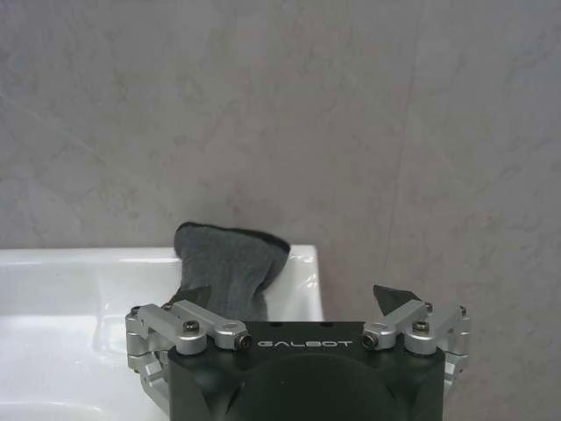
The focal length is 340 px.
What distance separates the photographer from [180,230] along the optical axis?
0.309 meters

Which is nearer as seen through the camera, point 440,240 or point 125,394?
point 125,394

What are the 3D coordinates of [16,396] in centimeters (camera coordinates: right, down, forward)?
(-22.0, 15.6, 28.5)

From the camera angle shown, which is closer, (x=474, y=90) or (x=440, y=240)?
(x=474, y=90)

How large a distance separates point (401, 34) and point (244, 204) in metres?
0.197

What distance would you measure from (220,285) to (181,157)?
0.122 meters

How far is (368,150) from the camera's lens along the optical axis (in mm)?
310

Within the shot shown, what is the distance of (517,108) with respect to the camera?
294 mm

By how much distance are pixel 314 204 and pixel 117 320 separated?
0.219 meters

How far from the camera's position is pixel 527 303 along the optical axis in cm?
38.3

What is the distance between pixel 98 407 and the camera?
27.0 centimetres

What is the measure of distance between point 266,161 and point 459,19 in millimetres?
192

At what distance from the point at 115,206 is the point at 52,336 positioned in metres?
0.147

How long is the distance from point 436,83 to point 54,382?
0.419 metres

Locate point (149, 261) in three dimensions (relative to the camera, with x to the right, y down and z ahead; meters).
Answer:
(-0.126, 0.049, 0.336)

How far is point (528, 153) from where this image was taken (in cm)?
31.2

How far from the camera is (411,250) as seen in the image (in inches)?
14.00

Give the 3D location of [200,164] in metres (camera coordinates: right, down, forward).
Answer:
(-0.070, -0.044, 0.313)

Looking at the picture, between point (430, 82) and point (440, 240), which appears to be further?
point (440, 240)

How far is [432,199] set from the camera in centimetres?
33.2

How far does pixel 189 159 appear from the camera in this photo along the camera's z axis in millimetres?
310
